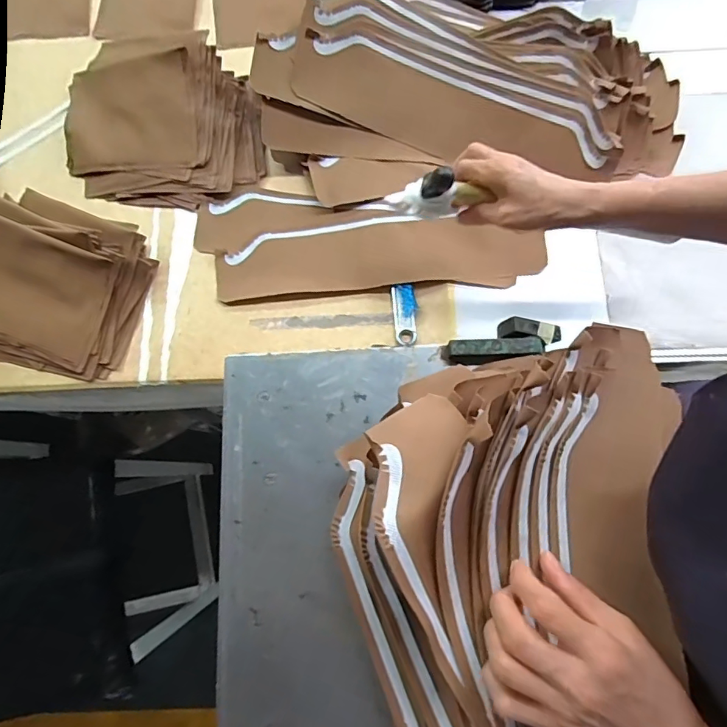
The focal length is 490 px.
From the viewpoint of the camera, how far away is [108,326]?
58.7cm

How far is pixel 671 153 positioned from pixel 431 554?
625 mm

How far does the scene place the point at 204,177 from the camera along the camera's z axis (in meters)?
0.633

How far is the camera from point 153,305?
61.2cm

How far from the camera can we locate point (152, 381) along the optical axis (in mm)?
584

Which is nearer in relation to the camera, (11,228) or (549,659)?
(549,659)

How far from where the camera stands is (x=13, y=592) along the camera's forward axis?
78.0 cm

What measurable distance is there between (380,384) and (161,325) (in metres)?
0.318

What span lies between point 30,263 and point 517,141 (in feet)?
2.030

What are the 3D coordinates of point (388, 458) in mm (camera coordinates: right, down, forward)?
(18, 66, 339)

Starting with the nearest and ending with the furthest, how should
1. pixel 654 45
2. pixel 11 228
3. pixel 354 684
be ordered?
pixel 354 684, pixel 11 228, pixel 654 45

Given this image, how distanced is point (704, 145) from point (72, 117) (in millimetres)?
902

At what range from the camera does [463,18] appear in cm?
67.1

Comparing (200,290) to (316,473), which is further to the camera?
(200,290)

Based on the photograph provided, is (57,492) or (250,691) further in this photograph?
(57,492)

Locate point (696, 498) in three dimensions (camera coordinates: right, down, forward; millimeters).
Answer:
(194, 79, 283)

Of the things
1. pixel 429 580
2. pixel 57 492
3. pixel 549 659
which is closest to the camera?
pixel 549 659

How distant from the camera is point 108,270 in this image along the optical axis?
572mm

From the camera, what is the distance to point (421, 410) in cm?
35.5

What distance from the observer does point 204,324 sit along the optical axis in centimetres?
60.2

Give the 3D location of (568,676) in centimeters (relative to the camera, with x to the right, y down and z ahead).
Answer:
(11.6, 17.7, 27.4)

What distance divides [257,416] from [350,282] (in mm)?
232

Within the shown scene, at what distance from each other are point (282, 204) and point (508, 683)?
563 millimetres
